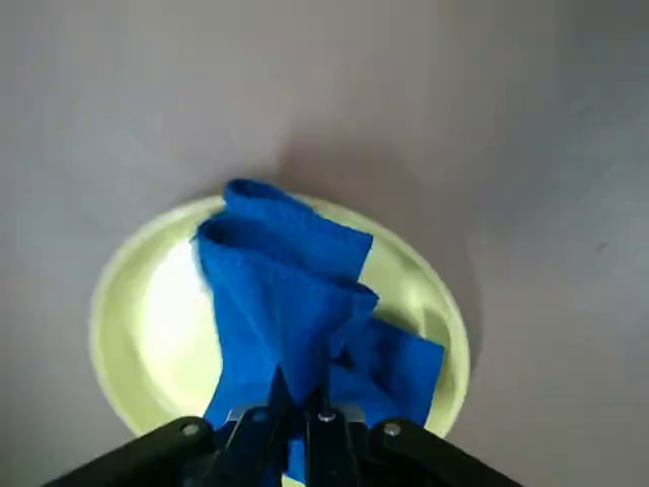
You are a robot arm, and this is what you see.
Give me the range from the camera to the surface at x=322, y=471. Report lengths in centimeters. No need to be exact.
About 8 centimeters

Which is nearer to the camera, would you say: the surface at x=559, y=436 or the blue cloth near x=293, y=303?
The blue cloth near x=293, y=303

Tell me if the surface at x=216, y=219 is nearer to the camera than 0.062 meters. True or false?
False

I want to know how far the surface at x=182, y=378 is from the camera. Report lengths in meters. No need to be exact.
About 0.22 meters

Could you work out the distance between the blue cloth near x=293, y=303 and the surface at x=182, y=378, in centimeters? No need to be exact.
About 13 centimeters

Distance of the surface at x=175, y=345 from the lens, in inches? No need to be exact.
About 8 inches

